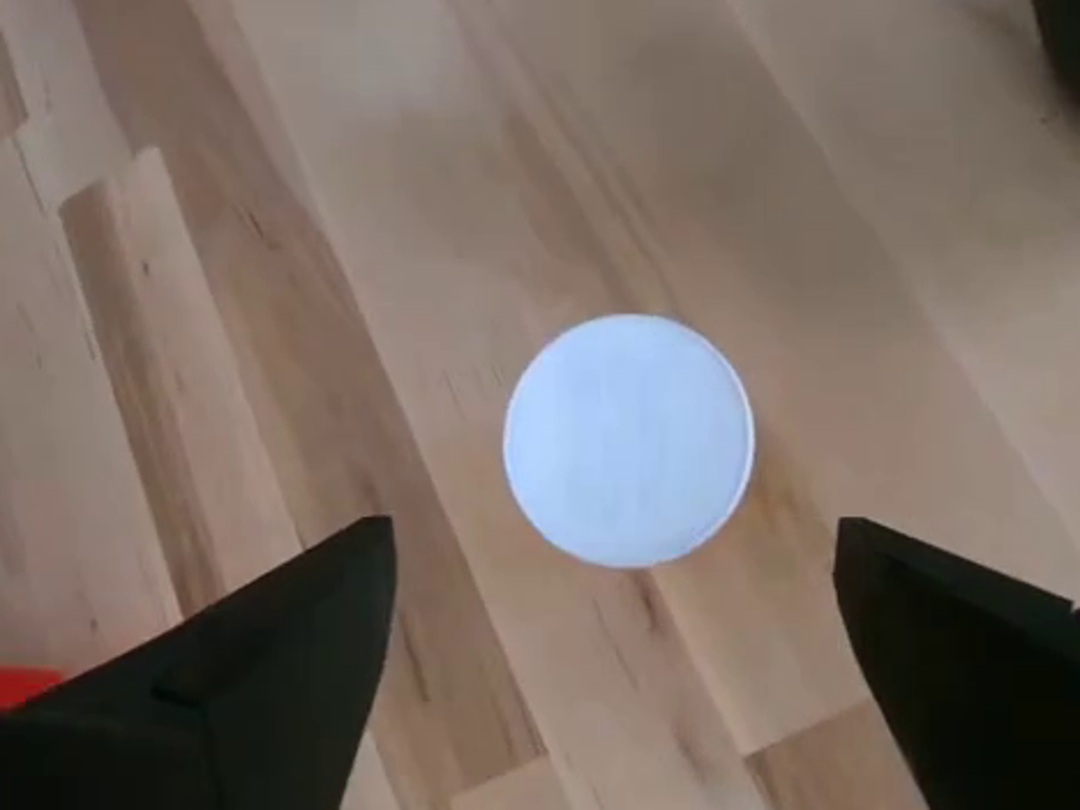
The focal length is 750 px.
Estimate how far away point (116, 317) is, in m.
0.246
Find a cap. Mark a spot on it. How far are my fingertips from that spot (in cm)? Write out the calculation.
Where the fingertips would meet: at (627, 546), depth ~ 10.9 cm
Cap: at (628, 439), depth ~ 13.1 cm
Ahead = object depth - fingertip depth = 13.1 - 10.9 = 2.2 cm
Right of the fingertips ~ 0.2 cm
Down from the fingertips ~ -1.5 cm
Total distance = sqrt(ahead**2 + right**2 + down**2) = sqrt(2.2**2 + 0.2**2 + (-1.5)**2) = 2.7 cm
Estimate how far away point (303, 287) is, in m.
0.230
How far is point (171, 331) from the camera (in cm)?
23.9
